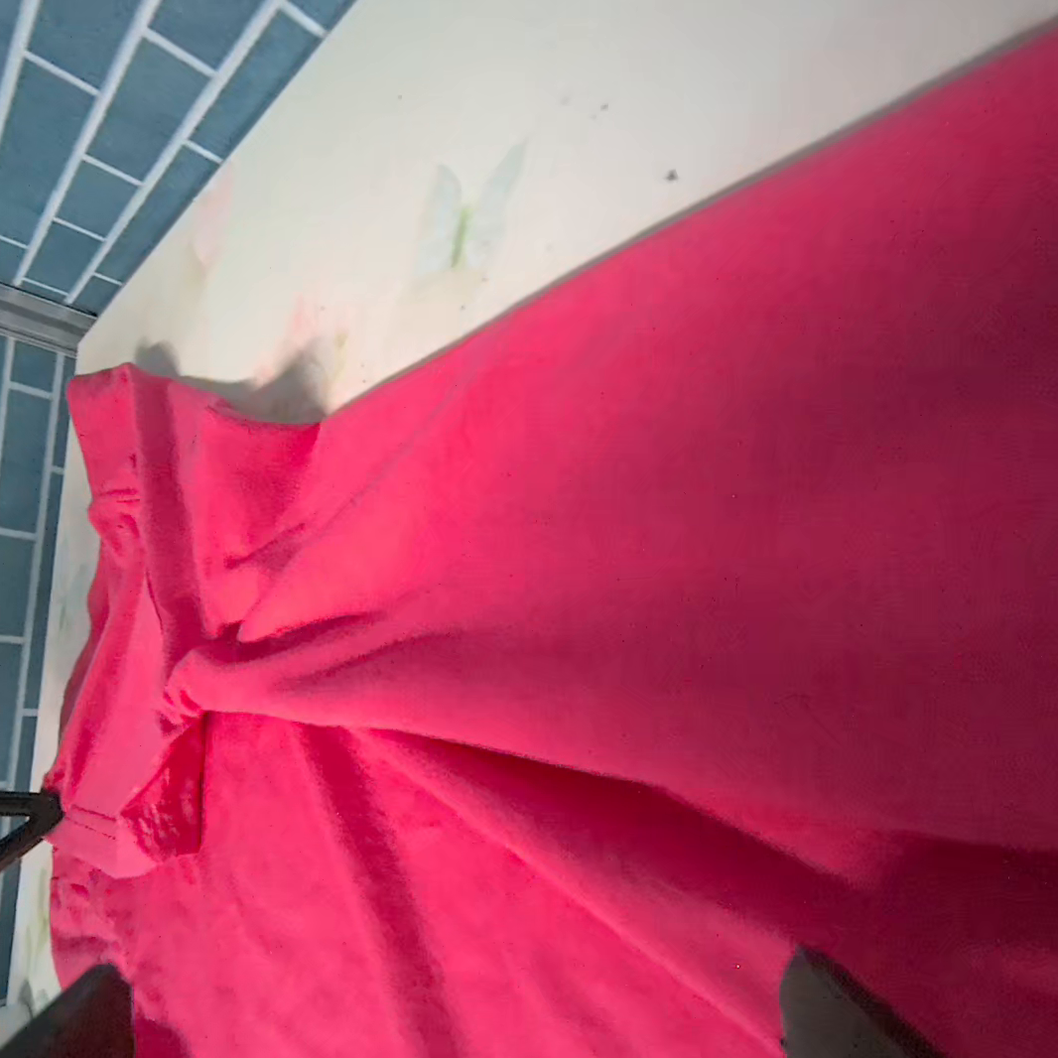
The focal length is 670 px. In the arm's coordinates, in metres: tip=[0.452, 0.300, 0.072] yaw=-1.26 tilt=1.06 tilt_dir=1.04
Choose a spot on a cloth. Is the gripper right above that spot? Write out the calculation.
Cloth: pixel (823, 599)
Going straight down, the gripper lands at: (617, 942)
Error right in the image ≈ 0.042 m
Error up in the image ≈ 0.051 m
Image right, in the arm's axes = (cos(yaw), sin(yaw)) = (cos(-1.26), sin(-1.26)) = (0.306, -0.952)
Image up, in the arm's axes = (-sin(yaw), cos(yaw)) = (0.952, 0.306)
Move = error right * image right + error up * image up = 0.042 * (0.306, -0.952) + 0.051 * (0.952, 0.306) = (0.061, -0.024) m
New position = tip + move = (0.452, 0.300) + (0.061, -0.024) = (0.513, 0.276) m
Length of the move = sqrt(0.061^2 + (-0.024)^2) = 0.066 m
Lined up (within 0.02 m)? 0.066 >= 0.02, so no
